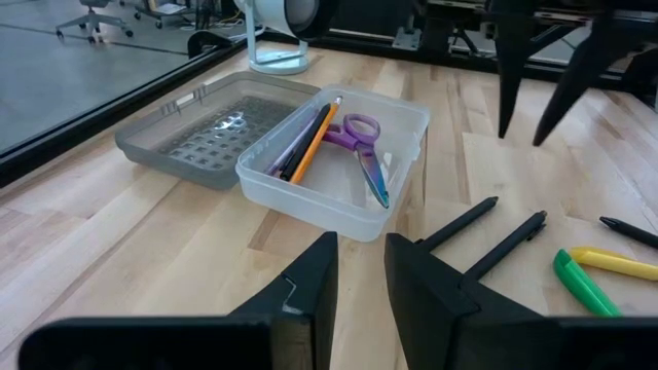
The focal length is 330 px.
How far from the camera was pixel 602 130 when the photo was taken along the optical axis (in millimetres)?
466

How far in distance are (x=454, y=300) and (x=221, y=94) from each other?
0.43 metres

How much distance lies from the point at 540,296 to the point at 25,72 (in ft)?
11.81

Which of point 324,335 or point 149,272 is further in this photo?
point 149,272

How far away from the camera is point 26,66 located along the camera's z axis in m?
2.67

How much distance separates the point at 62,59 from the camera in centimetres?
284.7

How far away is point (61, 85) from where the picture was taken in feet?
8.00

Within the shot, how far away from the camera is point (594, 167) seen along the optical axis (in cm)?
38.5

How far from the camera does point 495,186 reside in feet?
1.12

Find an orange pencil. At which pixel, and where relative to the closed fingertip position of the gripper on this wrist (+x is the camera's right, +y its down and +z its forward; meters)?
(316, 141), offset (-0.026, -0.067, 0.231)

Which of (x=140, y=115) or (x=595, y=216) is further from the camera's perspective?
(x=140, y=115)

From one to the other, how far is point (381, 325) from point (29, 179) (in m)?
0.34

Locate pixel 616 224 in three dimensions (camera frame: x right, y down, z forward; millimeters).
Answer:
(256, 32, 296)

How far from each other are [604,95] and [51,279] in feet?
2.61

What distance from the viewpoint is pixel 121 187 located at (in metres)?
0.30

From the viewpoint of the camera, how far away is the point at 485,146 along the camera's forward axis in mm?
407

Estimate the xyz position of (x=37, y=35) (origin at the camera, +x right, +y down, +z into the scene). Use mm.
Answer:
(-2945, -1533, 3301)

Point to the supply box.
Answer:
(335, 190)

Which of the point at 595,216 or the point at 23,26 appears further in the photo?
the point at 23,26
